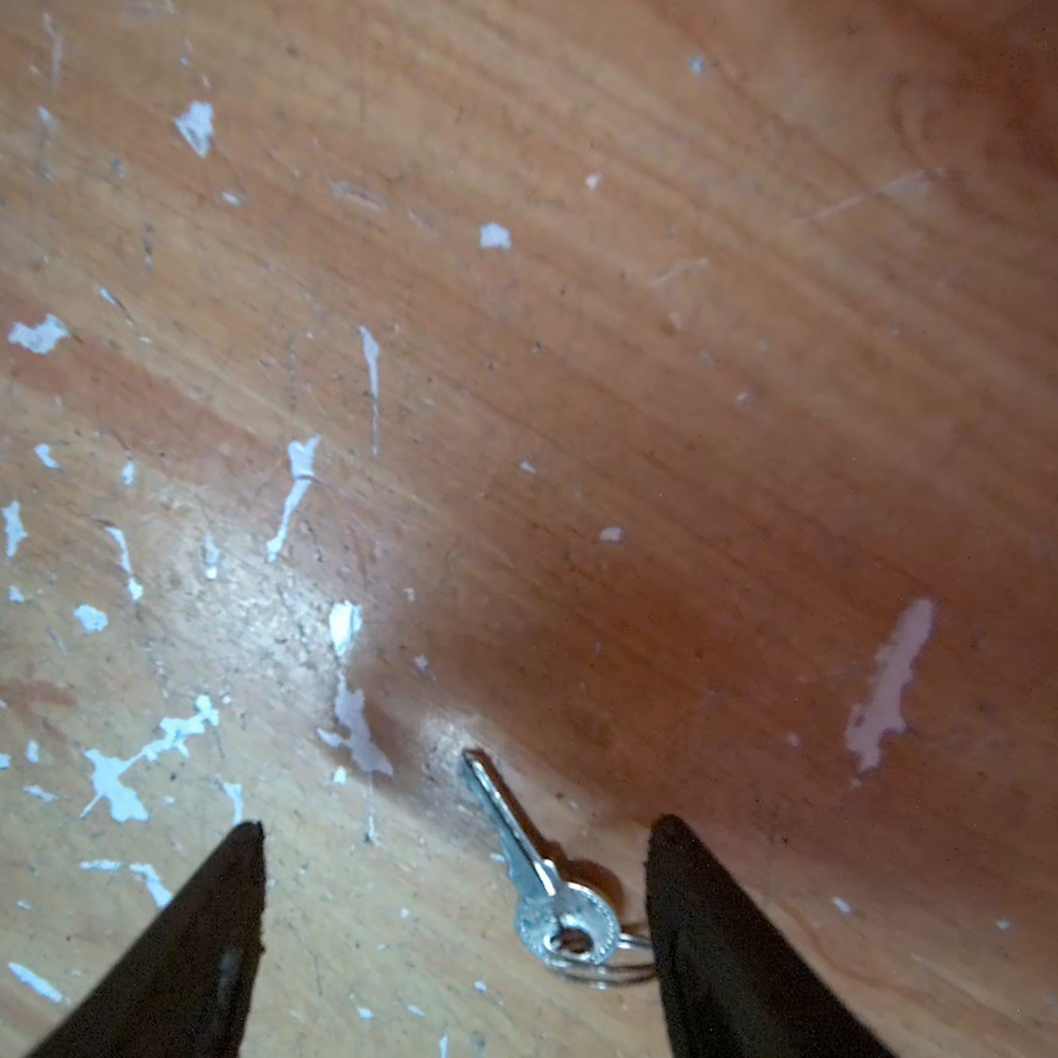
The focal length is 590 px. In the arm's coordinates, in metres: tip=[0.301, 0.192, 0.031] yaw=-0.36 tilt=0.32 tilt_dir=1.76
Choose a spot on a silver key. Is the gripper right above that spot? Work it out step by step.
Silver key: pixel (569, 931)
Spot straight below the gripper: (466, 783)
Error right in the picture ≈ 0.020 m
Error up in the picture ≈ -0.028 m
Picture right, in the arm's axes = (cos(yaw), sin(yaw)) = (cos(-0.36), sin(-0.36)) = (0.936, -0.352)
Picture up, in the arm's axes = (-sin(yaw), cos(yaw)) = (0.352, 0.936)
Move = error right · picture right + error up · picture up = 0.020 · (0.936, -0.352) + (-0.028) · (0.352, 0.936) = (0.009, -0.033) m
Goal = tip + move = (0.301, 0.192) + (0.009, -0.033) = (0.310, 0.159) m
Distance to move = √(0.009² + (-0.033)²) = 0.034 m
Lined up (within 0.02 m)? 0.034 ≥ 0.02, so no
